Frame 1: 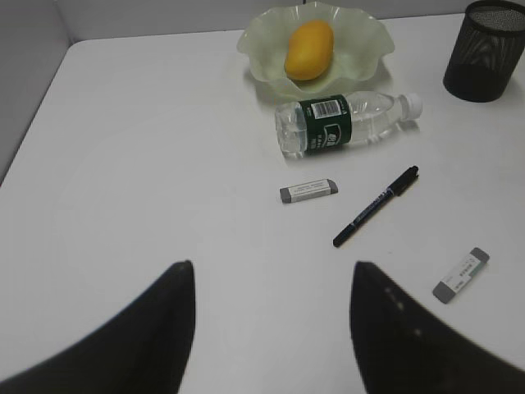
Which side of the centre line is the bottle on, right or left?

Right.

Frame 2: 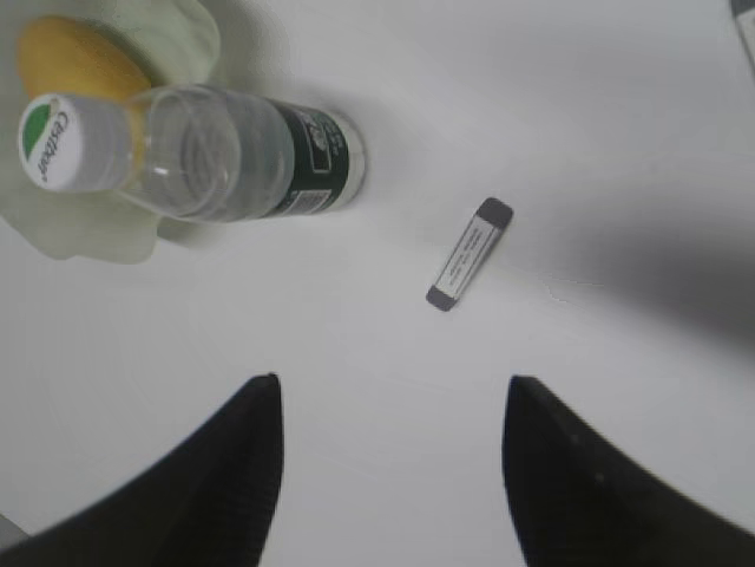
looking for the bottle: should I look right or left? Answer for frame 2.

Left.

